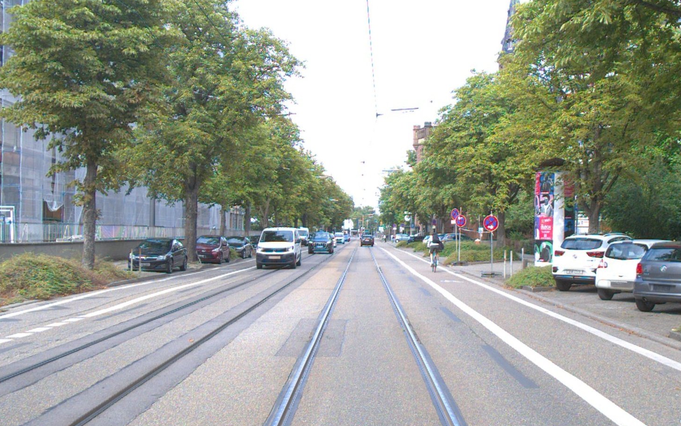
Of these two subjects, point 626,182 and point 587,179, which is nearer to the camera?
point 587,179

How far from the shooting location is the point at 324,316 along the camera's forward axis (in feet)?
45.5

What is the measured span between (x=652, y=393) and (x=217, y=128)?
3255 cm

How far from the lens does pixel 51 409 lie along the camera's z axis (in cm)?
668

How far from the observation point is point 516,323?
44.4ft

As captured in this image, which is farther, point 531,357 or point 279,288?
point 279,288

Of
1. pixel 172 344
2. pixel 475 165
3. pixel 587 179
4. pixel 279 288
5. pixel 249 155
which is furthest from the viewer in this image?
pixel 249 155

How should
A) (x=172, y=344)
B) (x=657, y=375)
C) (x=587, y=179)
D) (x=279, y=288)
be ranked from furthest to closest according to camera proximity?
1. (x=587, y=179)
2. (x=279, y=288)
3. (x=172, y=344)
4. (x=657, y=375)

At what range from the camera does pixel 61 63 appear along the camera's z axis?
22059 millimetres

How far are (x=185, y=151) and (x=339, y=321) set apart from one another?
21.7 metres

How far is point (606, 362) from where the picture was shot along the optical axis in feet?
30.9

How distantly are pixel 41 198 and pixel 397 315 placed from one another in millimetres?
38918

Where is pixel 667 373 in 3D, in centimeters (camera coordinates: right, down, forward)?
(384, 179, 870)

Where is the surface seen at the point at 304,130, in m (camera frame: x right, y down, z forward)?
(-3.08, -6.85, 66.60)

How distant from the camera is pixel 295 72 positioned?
36.7 m

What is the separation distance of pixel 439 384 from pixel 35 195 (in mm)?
43974

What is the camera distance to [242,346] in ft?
33.9

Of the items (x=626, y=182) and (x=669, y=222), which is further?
(x=626, y=182)

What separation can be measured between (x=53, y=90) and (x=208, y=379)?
1687 centimetres

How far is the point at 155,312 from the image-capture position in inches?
589

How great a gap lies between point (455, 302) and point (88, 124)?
1552cm

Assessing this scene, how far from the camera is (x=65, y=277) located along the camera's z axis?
808 inches

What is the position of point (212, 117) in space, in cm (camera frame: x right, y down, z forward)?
(-599, -427, 3590)
